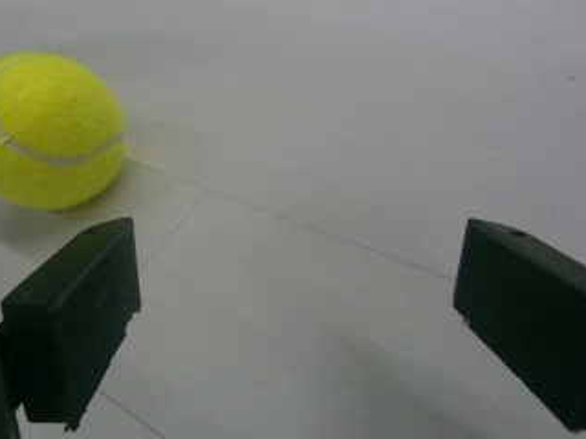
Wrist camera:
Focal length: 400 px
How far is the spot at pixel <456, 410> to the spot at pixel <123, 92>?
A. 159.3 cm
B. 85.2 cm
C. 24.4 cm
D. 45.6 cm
C. 24.4 cm

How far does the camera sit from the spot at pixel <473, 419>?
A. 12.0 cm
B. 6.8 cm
A. 12.0 cm

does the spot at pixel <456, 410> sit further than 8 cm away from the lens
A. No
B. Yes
B. Yes

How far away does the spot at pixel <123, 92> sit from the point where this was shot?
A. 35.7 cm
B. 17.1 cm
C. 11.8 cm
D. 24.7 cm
D. 24.7 cm

